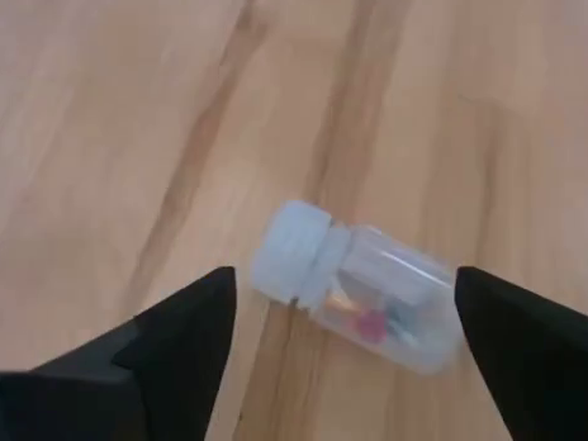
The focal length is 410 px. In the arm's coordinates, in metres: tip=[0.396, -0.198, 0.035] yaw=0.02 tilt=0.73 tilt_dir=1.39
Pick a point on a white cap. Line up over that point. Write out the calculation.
White cap: pixel (293, 249)
Going straight down, the gripper lands at: (319, 305)
Offset right in the picture ≈ -0.010 m
Offset up in the picture ≈ 0.018 m
Picture right, in the arm's axes = (cos(yaw), sin(yaw)) = (cos(0.02), sin(0.02)) = (1.000, 0.020)
Picture up, in the arm's axes = (-sin(yaw), cos(yaw)) = (-0.020, 1.000)
Move = offset right · picture right + offset up · picture up = -0.010 · (1.000, 0.020) + 0.018 · (-0.020, 1.000) = (-0.010, 0.018) m
New position = tip + move = (0.396, -0.198) + (-0.010, 0.018) = (0.386, -0.180) m
Length of the move = √((-0.010)² + 0.018²) = 0.021 m
Lined up already (within 0.02 m)? 0.021 ≥ 0.02, so no
